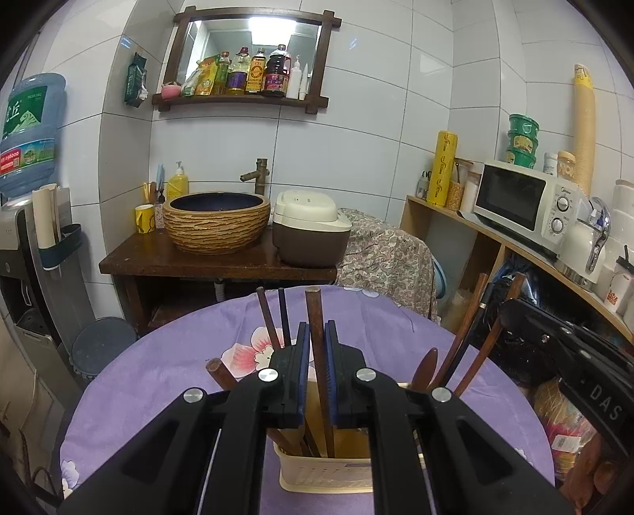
How far back from the lens is the brown wooden utensil handle at pixel (317, 337)? No need to be exact. 0.12 m
Does the purple floral cloth at pixel (167, 376) fall at a range of less than 0.14 m from the camera? Return a boolean. False
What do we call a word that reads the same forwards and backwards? A word that reads the same in both directions is called a palindrome.
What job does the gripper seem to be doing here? Handling utensils in a holder
Calculate the distance from the brown wooden utensil handle at pixel (317, 337) to the purple floral cloth at pixel (167, 376). No need to be exact. 0.32 m
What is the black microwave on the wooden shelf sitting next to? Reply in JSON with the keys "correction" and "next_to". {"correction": "The microwave is white, not black", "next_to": "a white kettle"}
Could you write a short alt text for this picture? A gripper reaches toward a holder of wooden-handled utensils on a purple floral tablecloth in a white-tiled room.
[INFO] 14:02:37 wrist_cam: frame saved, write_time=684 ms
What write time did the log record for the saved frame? The log recorded a write time of 684 ms.
